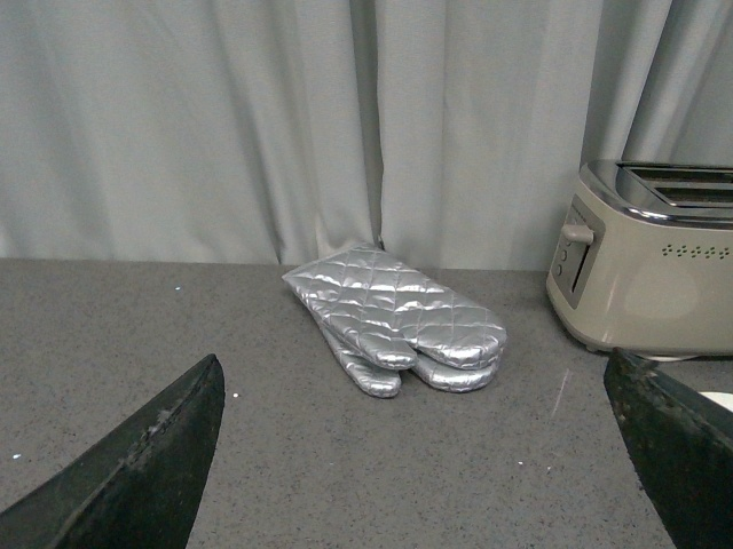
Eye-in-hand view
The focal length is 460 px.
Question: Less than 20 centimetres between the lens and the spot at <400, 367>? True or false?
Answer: False

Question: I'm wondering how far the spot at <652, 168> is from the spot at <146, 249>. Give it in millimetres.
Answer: Around 698 millimetres, point to point.

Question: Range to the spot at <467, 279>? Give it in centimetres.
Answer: I'd say 66.8 centimetres.

